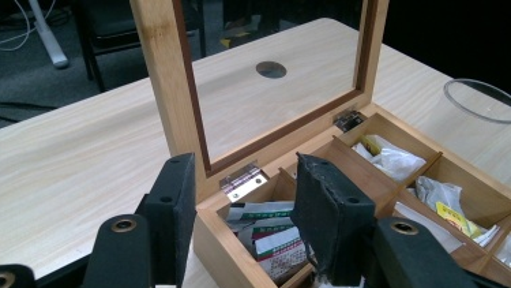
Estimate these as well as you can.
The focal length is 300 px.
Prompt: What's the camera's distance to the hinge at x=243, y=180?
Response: 23.3 cm.

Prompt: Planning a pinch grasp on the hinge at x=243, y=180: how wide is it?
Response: Looks like 1.7 cm.

